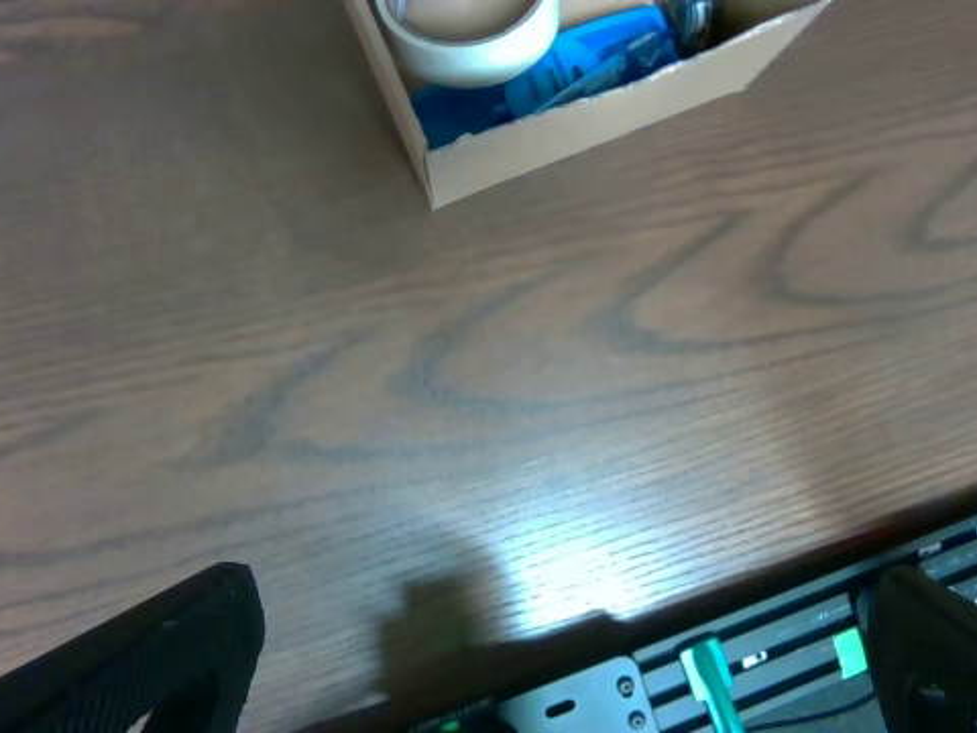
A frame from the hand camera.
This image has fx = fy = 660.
For the tape roll, what's the left/right correction for the gripper? I need it in mm. Tell me briefly.
Answer: 45 mm left, roughly.
In the gripper's own frame, where vertically is the tape roll compared with the gripper's line of pointing? I need it in mm. Tell me briefly.
Answer: Approximately 65 mm up.
Along the gripper's forward direction, how far do the fingertips have left to the tape roll? I need it in mm. Tell me briefly.
Answer: Roughly 274 mm.
